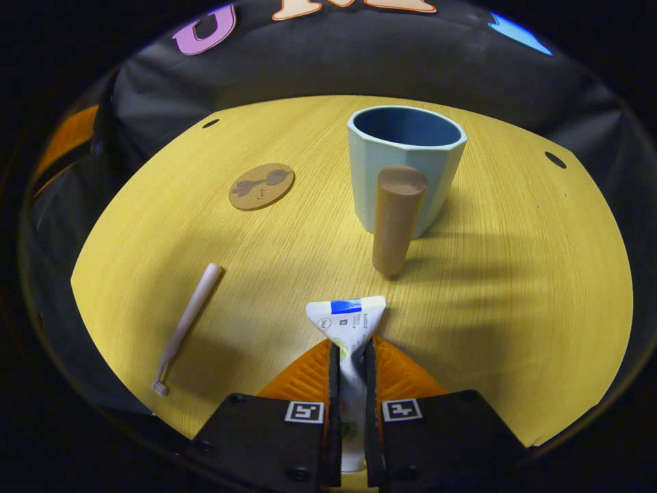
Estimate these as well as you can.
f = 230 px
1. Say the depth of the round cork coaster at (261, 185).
24.6 cm
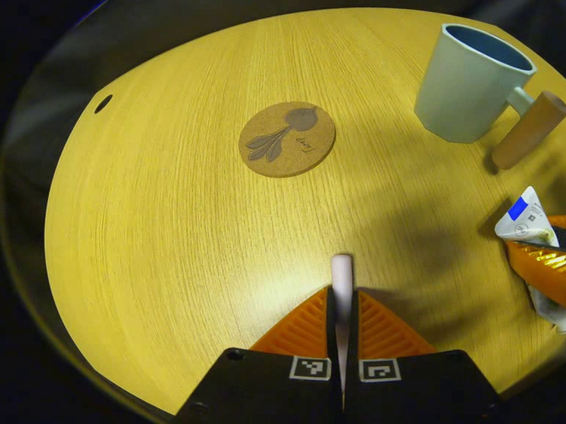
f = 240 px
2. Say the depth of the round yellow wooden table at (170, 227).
19.1 cm
